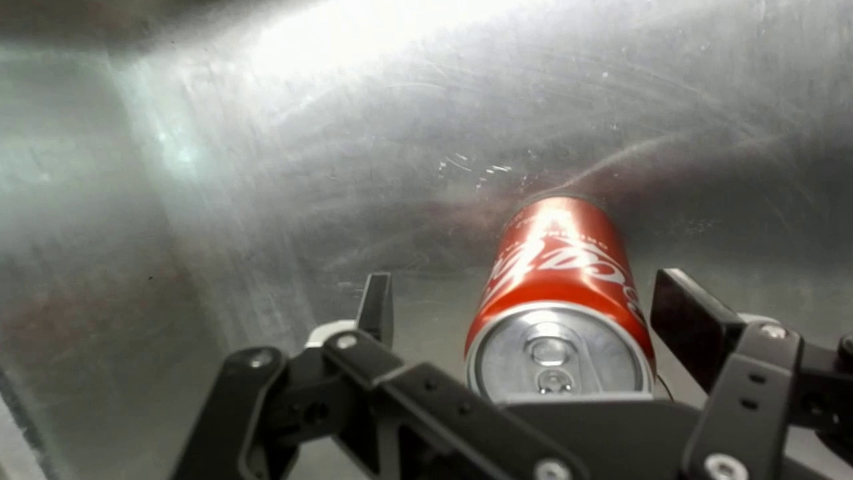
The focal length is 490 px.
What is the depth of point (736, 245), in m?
0.214
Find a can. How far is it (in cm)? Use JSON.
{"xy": [558, 341], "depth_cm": 13.8}
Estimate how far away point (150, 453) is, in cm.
22.4
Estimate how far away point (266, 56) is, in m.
0.238
